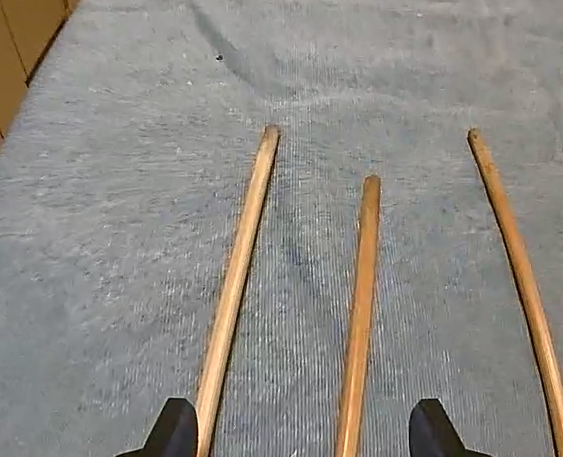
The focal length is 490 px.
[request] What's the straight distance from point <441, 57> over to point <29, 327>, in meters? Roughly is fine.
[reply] 0.29
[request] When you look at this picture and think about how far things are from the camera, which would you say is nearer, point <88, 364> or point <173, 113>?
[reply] point <88, 364>
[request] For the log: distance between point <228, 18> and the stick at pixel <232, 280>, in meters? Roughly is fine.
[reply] 0.20
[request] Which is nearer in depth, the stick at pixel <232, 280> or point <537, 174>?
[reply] stick at pixel <232, 280>
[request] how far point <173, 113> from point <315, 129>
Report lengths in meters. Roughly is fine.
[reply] 0.08
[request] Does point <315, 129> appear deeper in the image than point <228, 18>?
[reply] no
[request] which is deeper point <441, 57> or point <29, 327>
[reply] point <441, 57>
